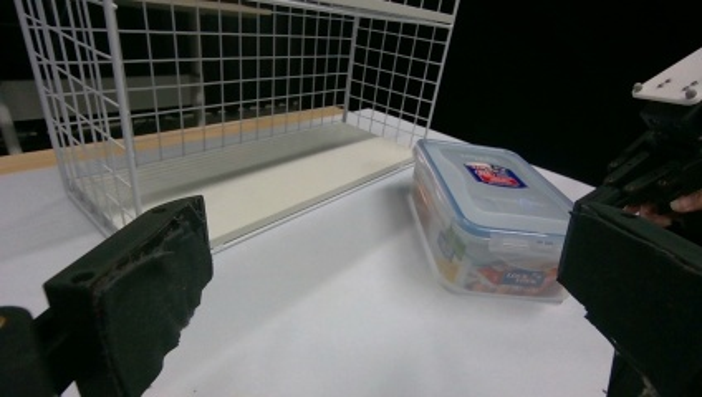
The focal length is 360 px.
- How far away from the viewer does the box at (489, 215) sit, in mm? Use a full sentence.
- In camera coordinates, the box at (489, 215) has a depth of 272 mm.
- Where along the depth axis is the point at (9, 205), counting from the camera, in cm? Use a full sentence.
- The distance from the camera to the point at (9, 205) is 31.1 cm.
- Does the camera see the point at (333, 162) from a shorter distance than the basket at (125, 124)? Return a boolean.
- False
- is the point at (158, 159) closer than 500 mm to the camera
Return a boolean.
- True
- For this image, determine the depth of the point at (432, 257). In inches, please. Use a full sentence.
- From the lens, the point at (432, 257) is about 12.9 in away.
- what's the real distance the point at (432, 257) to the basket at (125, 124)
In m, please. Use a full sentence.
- The distance from the point at (432, 257) to the basket at (125, 124) is 0.257 m.
